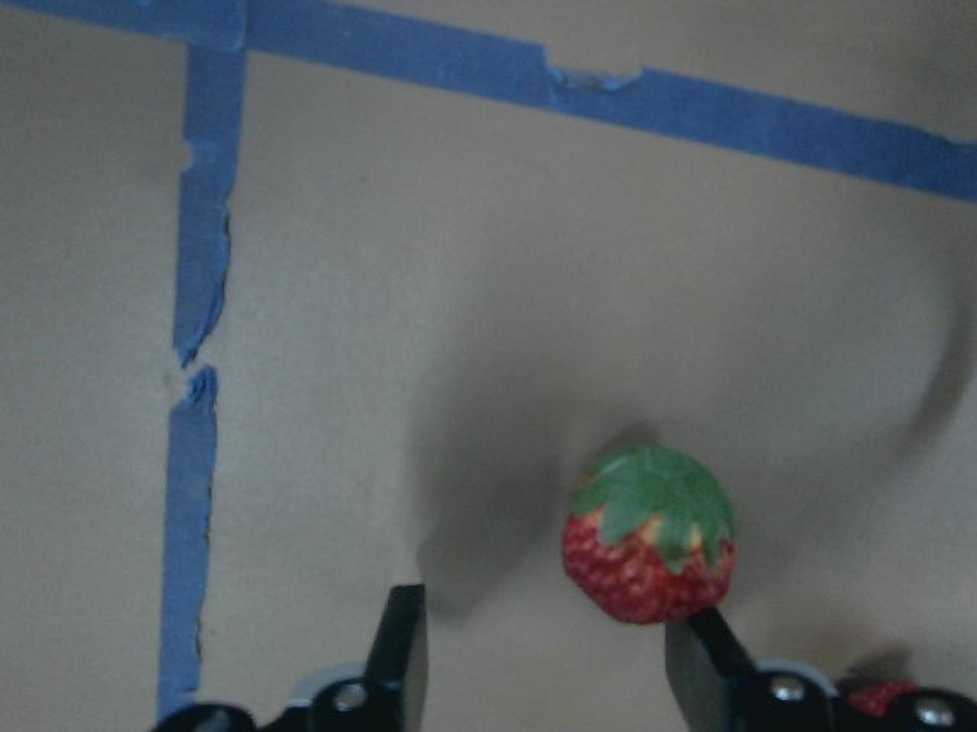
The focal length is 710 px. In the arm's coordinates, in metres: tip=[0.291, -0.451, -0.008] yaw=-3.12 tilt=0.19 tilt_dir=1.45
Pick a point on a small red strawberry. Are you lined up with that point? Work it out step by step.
Small red strawberry: pixel (649, 548)
Where the gripper would land: (544, 623)
Error right in the picture ≈ 0.018 m
Error up in the picture ≈ 0.036 m
Picture right, in the arm's axes = (cos(yaw), sin(yaw)) = (cos(-3.12), sin(-3.12)) = (-1.000, -0.022)
Picture up, in the arm's axes = (-sin(yaw), cos(yaw)) = (0.022, -1.000)
Move = error right × picture right + error up × picture up = 0.018 × (-1.000, -0.022) + 0.036 × (0.022, -1.000) = (-0.017, -0.036) m
Goal = tip + move = (0.291, -0.451) + (-0.017, -0.036) = (0.274, -0.487) m
Length of the move = √((-0.017)² + (-0.036)²) = 0.040 m
Lined up (within 0.02 m)? 0.040 ≥ 0.02, so no
